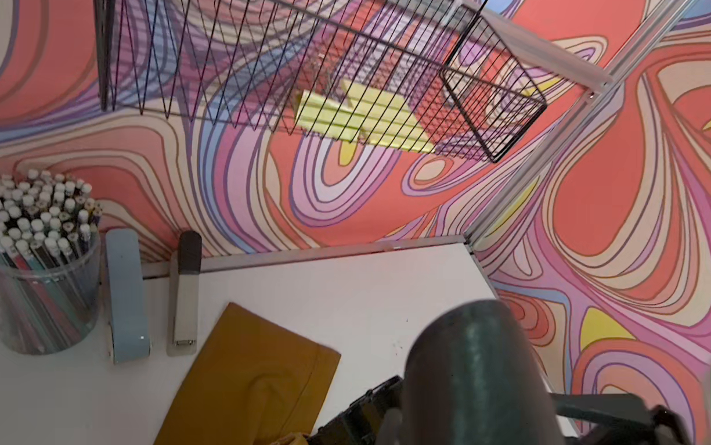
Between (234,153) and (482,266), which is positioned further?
(482,266)

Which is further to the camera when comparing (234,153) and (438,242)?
(438,242)

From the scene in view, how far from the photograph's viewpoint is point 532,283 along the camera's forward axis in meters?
0.857

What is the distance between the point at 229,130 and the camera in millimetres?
514

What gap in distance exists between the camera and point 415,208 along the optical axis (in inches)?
31.85

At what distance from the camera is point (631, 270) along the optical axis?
67.2 centimetres

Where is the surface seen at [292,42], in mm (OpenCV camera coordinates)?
(-68, -192, 454)

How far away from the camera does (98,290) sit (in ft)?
1.628

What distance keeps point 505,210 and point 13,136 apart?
2.789 feet

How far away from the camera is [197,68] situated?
44.1 cm

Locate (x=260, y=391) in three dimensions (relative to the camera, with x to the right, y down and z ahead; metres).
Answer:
(-0.120, 0.209, 0.545)

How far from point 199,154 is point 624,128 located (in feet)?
2.402

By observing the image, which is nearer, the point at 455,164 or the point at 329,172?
the point at 329,172

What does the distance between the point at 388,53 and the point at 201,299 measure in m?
0.414

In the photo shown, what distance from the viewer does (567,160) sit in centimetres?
77.9

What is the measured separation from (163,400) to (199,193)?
24.3 cm

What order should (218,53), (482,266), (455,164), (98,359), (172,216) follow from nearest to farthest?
(218,53) < (98,359) < (172,216) < (455,164) < (482,266)

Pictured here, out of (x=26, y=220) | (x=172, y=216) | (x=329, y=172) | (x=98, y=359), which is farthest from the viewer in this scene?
(x=329, y=172)

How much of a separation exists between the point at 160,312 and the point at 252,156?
22.8 cm

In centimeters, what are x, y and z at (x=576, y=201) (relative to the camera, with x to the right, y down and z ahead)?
(46.8, -4.1, 76.2)

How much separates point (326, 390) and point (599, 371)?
0.553m

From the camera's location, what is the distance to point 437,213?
86.1cm

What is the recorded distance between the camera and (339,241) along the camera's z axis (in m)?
0.785
